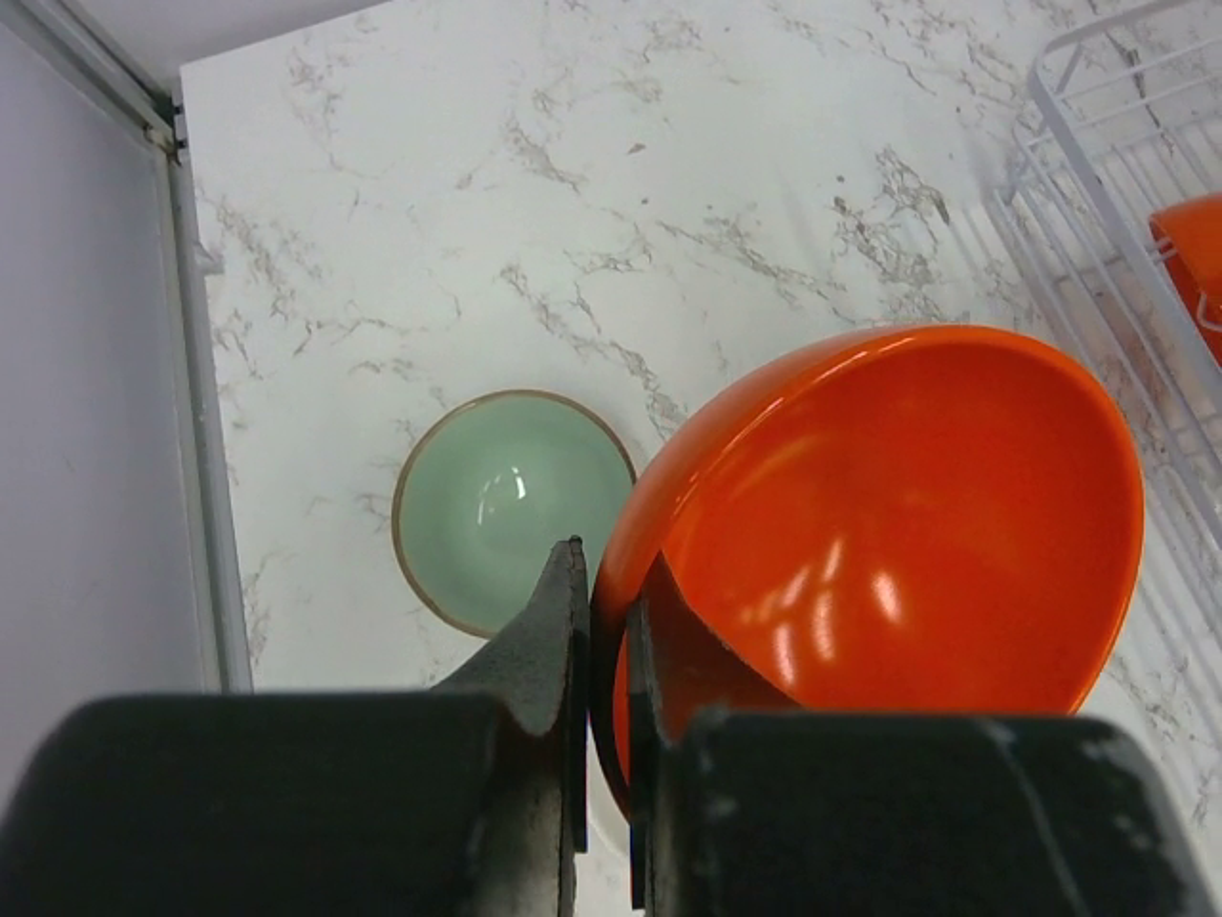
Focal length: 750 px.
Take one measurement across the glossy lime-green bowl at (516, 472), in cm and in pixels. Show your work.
Real span ~ 11.9 cm
Edge pixels: (401, 566), (614, 434)
Span in the image = sqrt((614 - 401)**2 + (566 - 434)**2) = 251 px
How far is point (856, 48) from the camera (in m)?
0.47
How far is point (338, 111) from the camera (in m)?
0.50
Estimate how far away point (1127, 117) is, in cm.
43.8
